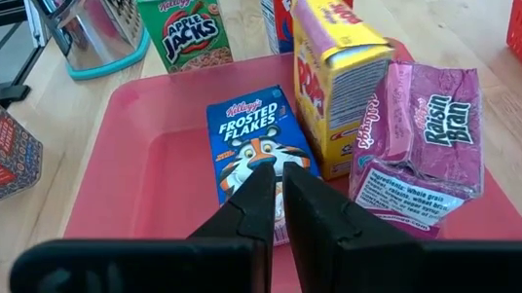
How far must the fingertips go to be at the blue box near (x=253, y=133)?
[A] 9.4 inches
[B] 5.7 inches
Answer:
B
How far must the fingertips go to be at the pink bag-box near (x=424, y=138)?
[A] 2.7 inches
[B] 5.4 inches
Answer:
A
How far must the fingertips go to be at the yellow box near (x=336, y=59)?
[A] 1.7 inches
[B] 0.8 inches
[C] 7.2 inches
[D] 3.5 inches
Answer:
D
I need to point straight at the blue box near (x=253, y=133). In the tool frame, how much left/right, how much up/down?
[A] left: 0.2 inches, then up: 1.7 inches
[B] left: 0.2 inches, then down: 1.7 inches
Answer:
B
